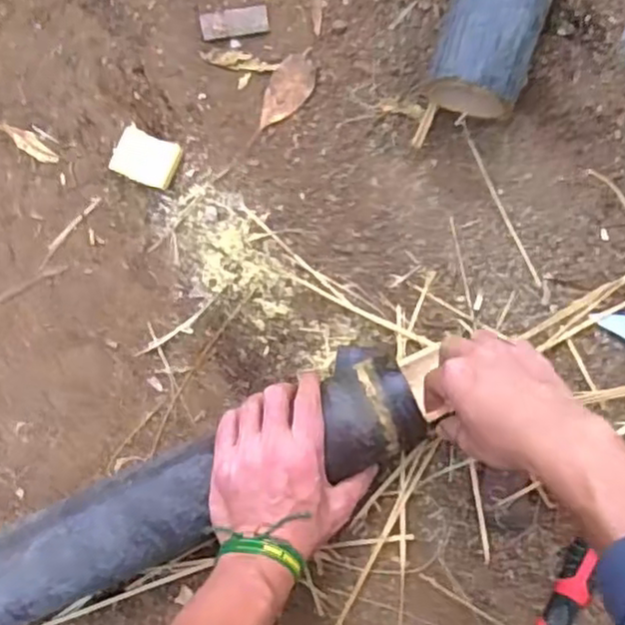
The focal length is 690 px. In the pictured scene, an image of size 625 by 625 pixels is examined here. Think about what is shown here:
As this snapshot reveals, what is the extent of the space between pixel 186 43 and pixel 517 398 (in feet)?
1.577

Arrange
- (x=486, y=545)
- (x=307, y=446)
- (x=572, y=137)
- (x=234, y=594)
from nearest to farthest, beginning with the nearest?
(x=234, y=594)
(x=307, y=446)
(x=486, y=545)
(x=572, y=137)

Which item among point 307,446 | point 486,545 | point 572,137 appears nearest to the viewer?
point 307,446

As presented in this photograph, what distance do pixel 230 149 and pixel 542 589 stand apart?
0.486 m

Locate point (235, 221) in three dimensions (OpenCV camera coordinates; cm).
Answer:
(-7.3, -8.6, 65.9)

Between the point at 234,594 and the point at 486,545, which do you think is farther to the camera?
the point at 486,545

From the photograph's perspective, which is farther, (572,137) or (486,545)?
(572,137)

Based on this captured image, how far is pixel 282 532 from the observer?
500 millimetres

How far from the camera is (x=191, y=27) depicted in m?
0.697

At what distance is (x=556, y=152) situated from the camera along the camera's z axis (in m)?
0.635

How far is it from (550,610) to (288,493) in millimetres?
247

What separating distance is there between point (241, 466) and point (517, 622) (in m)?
0.270

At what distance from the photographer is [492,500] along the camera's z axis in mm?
579

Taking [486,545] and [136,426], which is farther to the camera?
[136,426]

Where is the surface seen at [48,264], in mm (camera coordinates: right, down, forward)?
(-251, -46, 664)

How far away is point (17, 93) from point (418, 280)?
434 mm

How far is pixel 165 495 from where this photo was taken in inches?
21.29

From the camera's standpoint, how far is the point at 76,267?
0.664m

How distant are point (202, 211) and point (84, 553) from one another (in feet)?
1.049

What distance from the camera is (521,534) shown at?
1.899 feet

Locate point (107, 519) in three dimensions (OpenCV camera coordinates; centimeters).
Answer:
(-16.1, 16.3, 54.3)

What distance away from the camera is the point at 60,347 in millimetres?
652

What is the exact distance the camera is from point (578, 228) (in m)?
0.616
